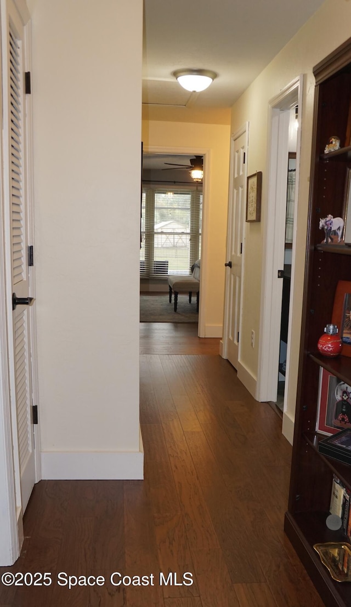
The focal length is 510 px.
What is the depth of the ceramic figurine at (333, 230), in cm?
190.4
